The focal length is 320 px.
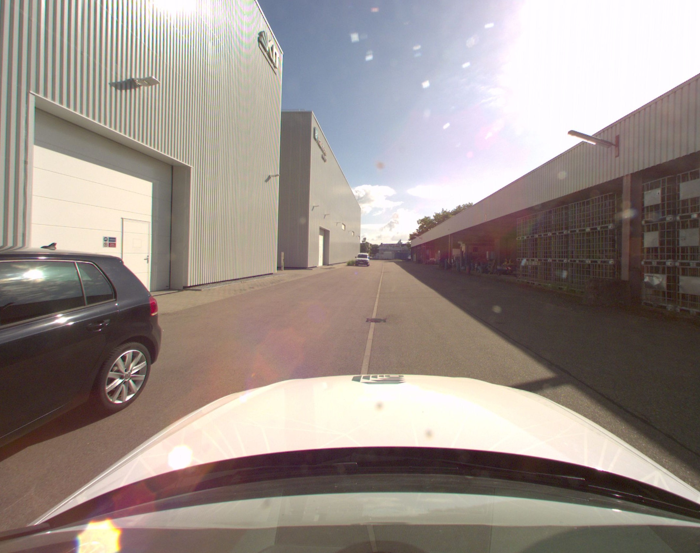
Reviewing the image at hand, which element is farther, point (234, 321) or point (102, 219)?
point (102, 219)

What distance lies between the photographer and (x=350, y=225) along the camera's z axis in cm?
6187

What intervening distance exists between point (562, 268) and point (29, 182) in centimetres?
1700

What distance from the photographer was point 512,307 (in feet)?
28.5

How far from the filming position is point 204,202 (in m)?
12.5

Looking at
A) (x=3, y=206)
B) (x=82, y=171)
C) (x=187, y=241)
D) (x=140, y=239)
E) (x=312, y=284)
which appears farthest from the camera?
(x=312, y=284)

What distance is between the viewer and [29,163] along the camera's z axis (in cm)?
659

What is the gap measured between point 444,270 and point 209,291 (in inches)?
932

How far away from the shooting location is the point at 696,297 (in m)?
7.34

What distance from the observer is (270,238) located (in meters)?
19.8

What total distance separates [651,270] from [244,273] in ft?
54.6

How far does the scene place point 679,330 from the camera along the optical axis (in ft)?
18.8

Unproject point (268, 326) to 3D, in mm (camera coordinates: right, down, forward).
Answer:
(-1612, 970, 6577)

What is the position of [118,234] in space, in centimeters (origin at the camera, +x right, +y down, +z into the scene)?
(-661, -121, 959)

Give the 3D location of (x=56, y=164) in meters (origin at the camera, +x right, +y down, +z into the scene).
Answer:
(-6.79, -2.59, 7.74)

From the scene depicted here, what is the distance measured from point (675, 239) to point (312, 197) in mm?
26155

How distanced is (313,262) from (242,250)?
15462mm

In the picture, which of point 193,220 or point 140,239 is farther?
point 193,220

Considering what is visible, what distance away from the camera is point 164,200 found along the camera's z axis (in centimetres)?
1142

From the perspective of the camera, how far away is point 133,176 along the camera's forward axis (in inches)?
393

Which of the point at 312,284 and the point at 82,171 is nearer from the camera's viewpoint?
the point at 82,171

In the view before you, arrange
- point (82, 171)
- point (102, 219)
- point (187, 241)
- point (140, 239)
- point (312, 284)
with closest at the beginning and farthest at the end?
point (82, 171)
point (102, 219)
point (140, 239)
point (187, 241)
point (312, 284)

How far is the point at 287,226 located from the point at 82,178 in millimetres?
21290
